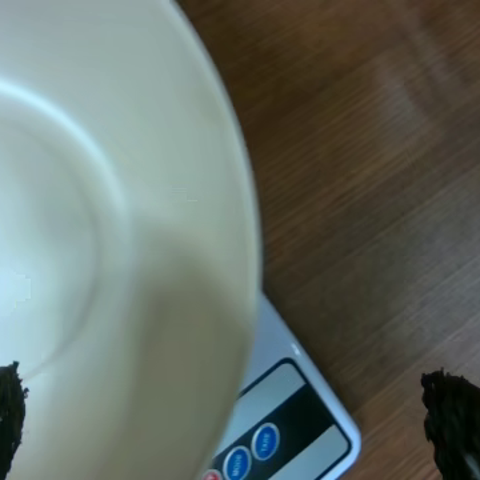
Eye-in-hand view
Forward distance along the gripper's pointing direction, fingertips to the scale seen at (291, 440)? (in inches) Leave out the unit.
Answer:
2
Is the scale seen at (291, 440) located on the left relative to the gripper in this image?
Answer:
no
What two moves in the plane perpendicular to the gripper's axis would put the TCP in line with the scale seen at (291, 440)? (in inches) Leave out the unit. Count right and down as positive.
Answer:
[1, 3]
